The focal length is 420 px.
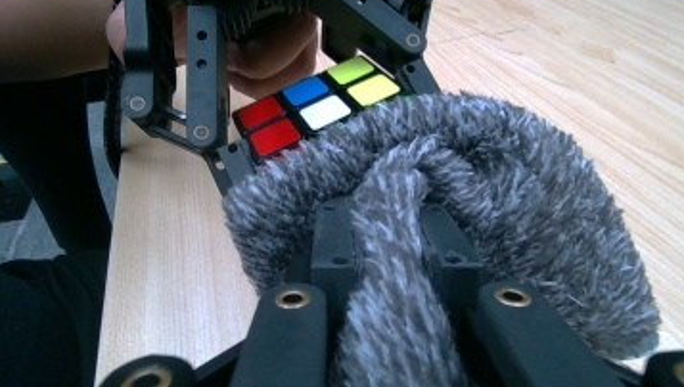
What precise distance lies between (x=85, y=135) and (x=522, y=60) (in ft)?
1.386

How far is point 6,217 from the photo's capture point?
1.177 metres

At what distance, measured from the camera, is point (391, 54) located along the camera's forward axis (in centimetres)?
15.0

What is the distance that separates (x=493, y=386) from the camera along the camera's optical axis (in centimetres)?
6.3

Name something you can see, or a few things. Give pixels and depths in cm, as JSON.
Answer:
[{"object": "grey fuzzy cloth", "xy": [476, 192], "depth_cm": 9.1}]

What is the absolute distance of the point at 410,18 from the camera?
15.7cm

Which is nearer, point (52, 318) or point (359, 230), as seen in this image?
point (359, 230)

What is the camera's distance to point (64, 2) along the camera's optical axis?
0.257 m

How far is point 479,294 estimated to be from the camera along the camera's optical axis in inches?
2.74

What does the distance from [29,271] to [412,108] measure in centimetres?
34.2

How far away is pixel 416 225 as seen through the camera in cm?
8.2

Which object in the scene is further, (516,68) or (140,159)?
(516,68)

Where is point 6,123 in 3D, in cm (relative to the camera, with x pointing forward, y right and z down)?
(35.9, -28.9, -6.0)

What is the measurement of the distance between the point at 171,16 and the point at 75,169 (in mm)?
334

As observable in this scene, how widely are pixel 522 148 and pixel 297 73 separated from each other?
0.437 feet

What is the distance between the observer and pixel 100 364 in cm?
19.0

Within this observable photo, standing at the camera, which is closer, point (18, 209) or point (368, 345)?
point (368, 345)

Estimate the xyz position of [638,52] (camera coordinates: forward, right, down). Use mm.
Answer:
(372, 267, -127)
